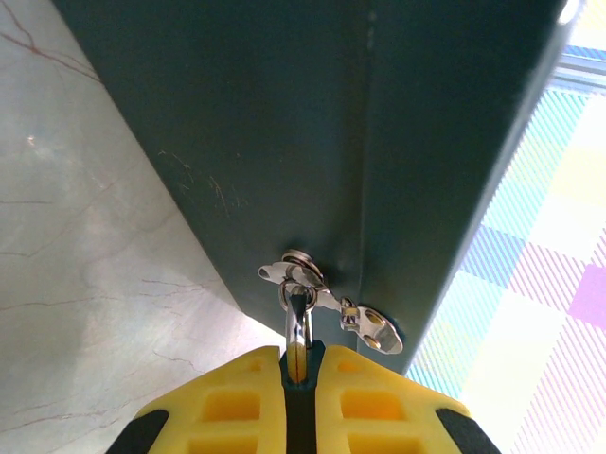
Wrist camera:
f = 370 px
depth from camera for the point at [191, 211]
Roughly is fine.
Answer:
11cm.
What depth does the camera see the silvery shackle at pixel [296, 322] at? Roughly is fine.
Answer:
9cm.
What's the depth to the point at [199, 287]? Roughly is fine.
Answer:
13cm.
I'd like to know the distance between the point at [360, 96] and the point at [295, 263]. Roughly is fine.
Answer:
5cm.
